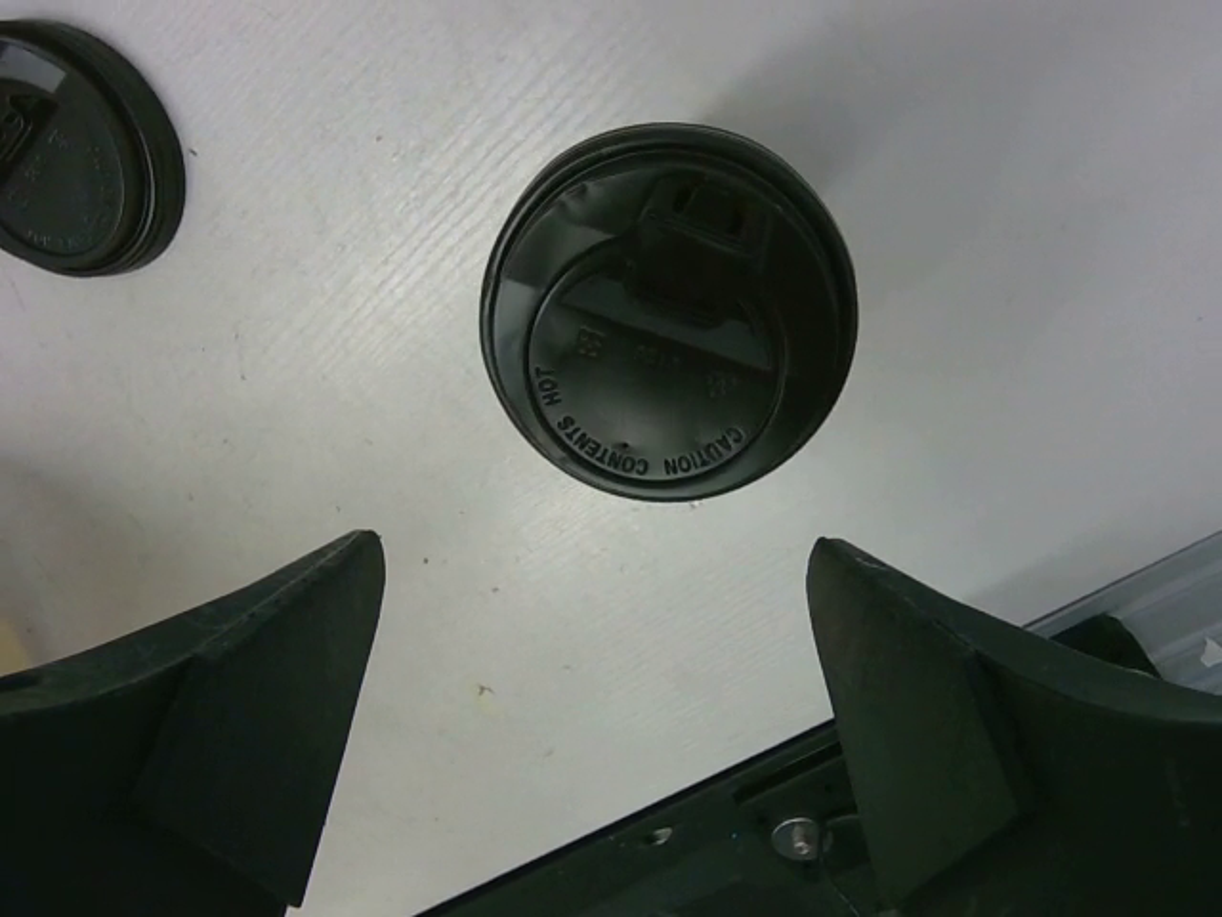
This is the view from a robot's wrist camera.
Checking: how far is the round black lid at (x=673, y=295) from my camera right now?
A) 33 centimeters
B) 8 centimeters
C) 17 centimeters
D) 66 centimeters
C) 17 centimeters

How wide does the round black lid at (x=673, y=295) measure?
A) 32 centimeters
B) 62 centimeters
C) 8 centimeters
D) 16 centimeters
C) 8 centimeters

